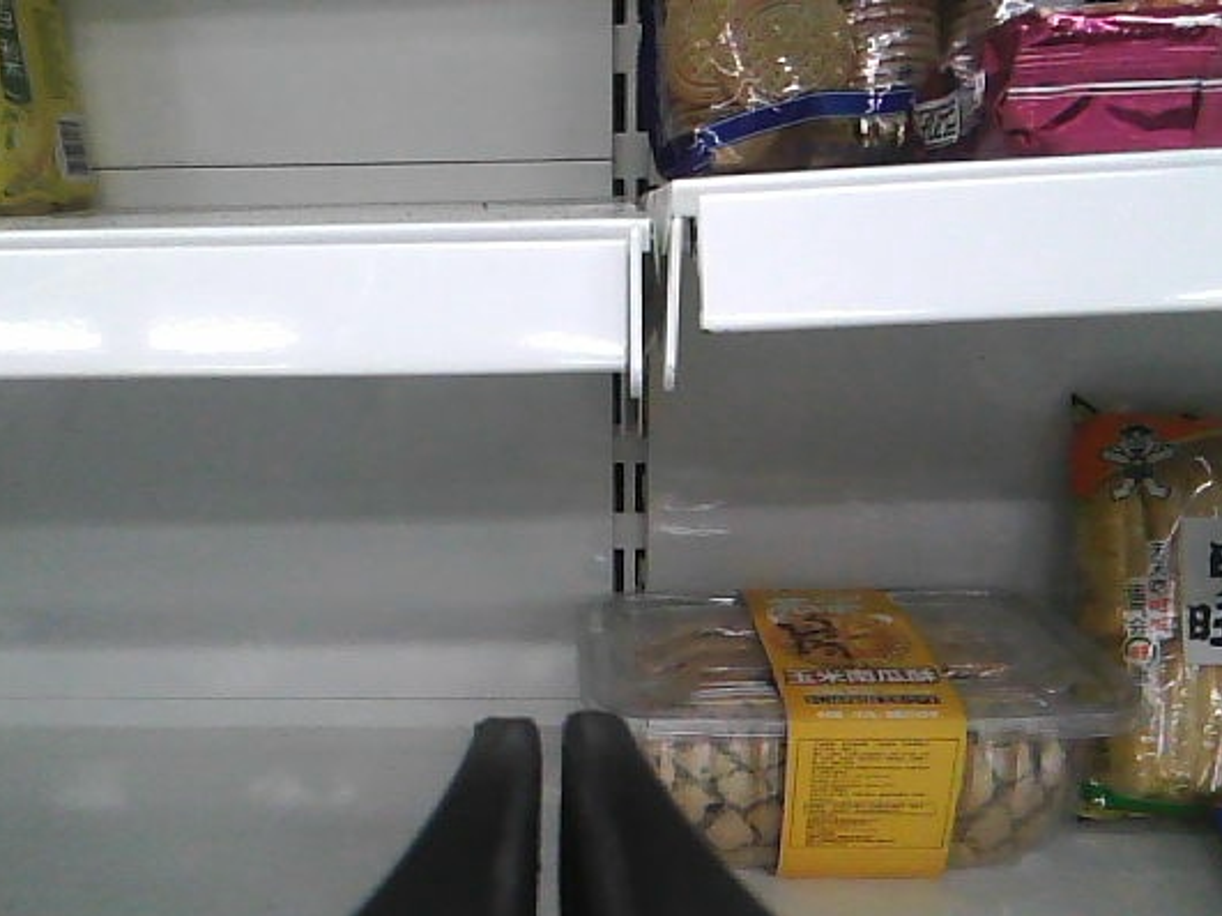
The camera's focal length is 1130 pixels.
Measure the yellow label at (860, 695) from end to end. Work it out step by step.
Actual span ≈ 14.7 cm
Edge pixels: (848, 590), (883, 878)
Apparent span = √((883 - 848)² + (878 - 590)²) = 290 px
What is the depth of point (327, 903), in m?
0.512
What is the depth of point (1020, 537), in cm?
60.7
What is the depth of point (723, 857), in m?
0.514
